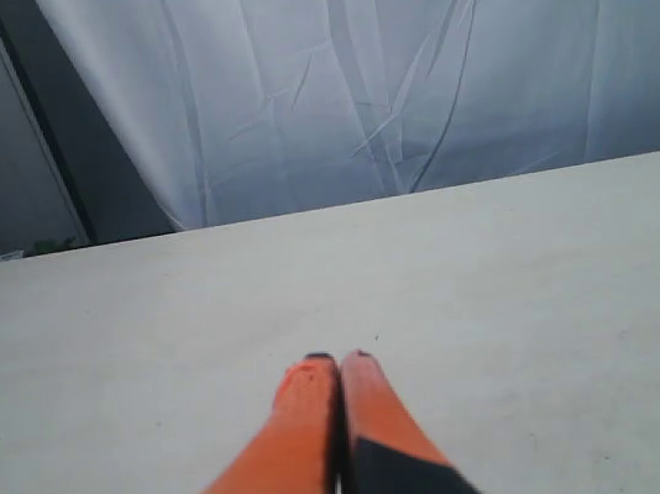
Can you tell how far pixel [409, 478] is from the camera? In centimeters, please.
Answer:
It's roughly 7.5 centimetres from the lens.
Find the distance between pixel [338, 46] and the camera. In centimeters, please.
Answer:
About 70.7 centimetres from the camera.
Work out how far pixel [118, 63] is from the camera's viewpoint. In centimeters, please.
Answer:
The camera is 67.2 centimetres from pixel [118, 63].
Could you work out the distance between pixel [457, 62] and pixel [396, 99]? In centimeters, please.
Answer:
approx 8.5 centimetres
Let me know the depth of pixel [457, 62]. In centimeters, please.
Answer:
Around 73.2 centimetres.
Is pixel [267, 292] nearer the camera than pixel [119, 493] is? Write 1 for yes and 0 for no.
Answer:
0
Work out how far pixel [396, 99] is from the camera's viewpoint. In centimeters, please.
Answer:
Somewhere near 75.1 centimetres.
